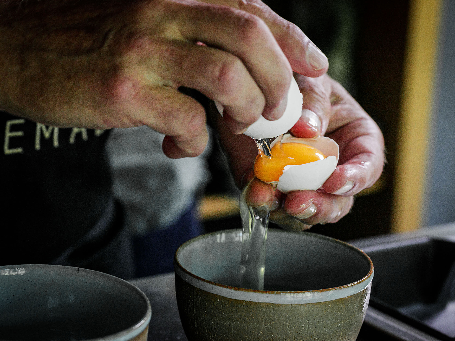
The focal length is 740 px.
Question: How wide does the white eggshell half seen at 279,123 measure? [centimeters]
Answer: About 3.6cm.

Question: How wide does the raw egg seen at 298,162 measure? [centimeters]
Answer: About 3.5cm.

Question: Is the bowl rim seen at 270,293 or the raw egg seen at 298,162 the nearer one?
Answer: That's the bowl rim.

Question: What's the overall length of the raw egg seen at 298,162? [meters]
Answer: Roughly 0.053m at its longest.

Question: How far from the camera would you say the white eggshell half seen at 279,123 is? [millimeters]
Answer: 403mm.

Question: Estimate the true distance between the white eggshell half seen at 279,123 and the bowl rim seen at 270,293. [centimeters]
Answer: roughly 9.4cm

